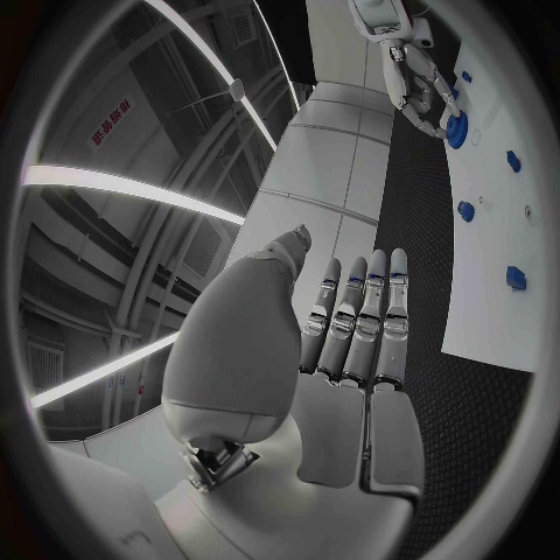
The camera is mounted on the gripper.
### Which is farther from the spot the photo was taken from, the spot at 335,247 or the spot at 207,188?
spot at 207,188

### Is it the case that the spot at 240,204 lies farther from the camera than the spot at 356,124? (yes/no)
Yes

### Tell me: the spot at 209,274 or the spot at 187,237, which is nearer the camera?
spot at 187,237

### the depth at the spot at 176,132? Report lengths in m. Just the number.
1.57

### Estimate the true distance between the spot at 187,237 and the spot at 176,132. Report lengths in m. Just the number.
1.28

